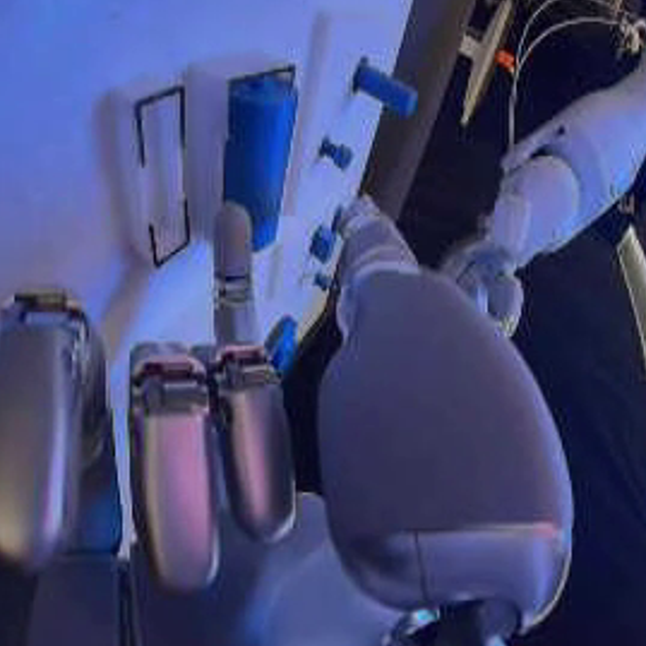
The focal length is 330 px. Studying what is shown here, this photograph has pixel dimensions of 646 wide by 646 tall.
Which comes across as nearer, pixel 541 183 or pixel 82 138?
pixel 82 138

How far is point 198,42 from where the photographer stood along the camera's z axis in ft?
0.301

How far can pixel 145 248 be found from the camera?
4.40 inches

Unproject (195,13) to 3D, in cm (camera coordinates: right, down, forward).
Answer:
(-4.2, -8.4, 8.4)

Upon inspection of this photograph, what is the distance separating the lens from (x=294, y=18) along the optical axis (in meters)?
0.125

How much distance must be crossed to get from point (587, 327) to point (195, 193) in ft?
6.555

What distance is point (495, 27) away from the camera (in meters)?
1.129

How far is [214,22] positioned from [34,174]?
2.93 inches

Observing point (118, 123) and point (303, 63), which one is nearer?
point (118, 123)

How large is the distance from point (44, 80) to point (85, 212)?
39 mm

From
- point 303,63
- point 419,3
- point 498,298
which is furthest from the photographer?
point 498,298

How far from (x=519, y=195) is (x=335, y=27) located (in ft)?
0.928

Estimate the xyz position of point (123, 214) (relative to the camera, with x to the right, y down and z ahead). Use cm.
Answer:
(-7.2, -3.1, 10.1)

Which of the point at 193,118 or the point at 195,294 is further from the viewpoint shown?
the point at 195,294

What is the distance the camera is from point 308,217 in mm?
250

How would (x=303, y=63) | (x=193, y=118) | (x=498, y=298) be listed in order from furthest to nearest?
1. (x=498, y=298)
2. (x=303, y=63)
3. (x=193, y=118)

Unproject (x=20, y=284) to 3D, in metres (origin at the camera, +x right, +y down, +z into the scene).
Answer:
(-0.094, -0.009, 0.073)

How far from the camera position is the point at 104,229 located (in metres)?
0.096

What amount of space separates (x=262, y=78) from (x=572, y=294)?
202.2 cm

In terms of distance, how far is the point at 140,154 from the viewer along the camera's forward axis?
85 mm

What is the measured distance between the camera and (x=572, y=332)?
4.525 feet

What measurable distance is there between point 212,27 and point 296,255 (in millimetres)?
182

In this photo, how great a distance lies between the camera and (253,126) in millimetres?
105
